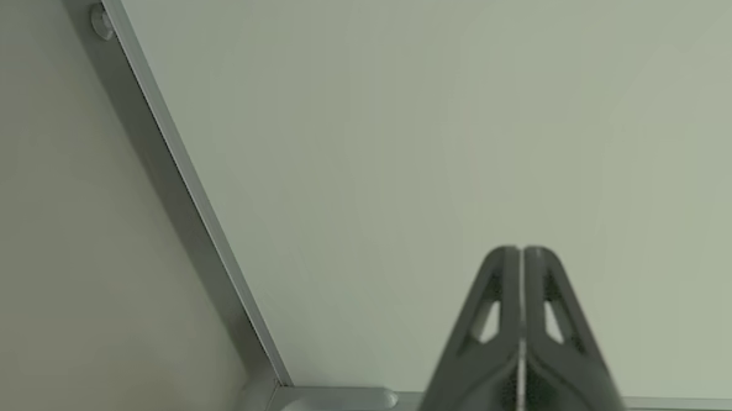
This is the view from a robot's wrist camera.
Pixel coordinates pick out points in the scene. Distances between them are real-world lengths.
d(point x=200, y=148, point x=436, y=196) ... 26.2 centimetres.
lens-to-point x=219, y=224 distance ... 77.0 centimetres.
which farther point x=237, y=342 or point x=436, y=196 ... Point x=237, y=342.
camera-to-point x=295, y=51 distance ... 61.0 centimetres.
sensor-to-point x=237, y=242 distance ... 78.2 centimetres.
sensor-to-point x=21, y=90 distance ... 63.2 centimetres.
